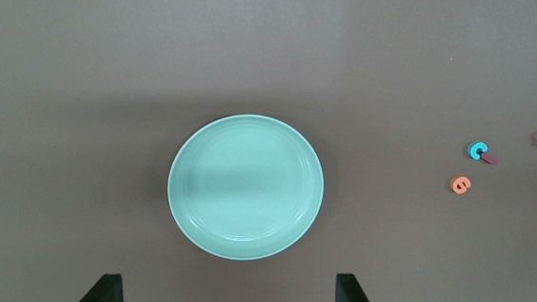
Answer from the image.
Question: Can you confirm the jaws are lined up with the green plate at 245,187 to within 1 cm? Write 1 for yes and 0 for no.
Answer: 0

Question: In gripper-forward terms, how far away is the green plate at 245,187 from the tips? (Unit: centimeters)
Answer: Approximately 31.5 cm

